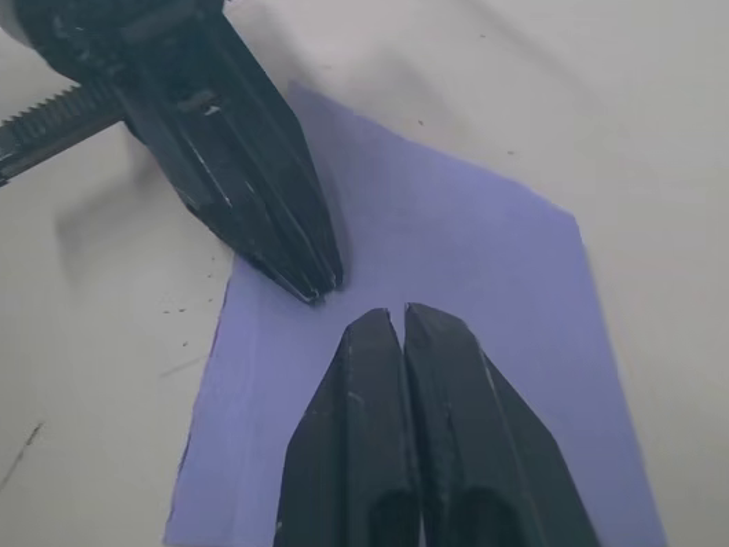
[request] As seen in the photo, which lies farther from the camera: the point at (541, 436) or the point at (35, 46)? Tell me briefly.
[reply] The more distant is the point at (35, 46).
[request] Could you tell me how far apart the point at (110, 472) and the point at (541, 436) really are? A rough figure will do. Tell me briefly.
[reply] About 9 cm.
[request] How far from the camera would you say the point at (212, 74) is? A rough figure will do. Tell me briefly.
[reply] 13 cm.
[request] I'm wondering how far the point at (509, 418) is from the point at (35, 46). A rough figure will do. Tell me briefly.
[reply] About 13 cm, straight-line.
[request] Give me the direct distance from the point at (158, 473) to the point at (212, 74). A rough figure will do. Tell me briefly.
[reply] ~9 cm
